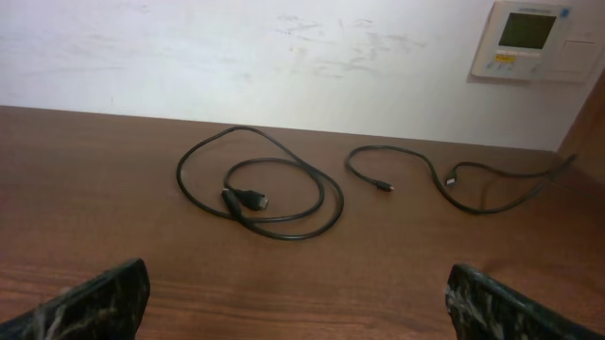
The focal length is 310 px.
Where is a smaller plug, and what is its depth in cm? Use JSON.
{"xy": [252, 199], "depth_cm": 39.1}
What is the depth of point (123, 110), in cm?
61.2
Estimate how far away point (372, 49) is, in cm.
54.9
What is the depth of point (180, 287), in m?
0.287
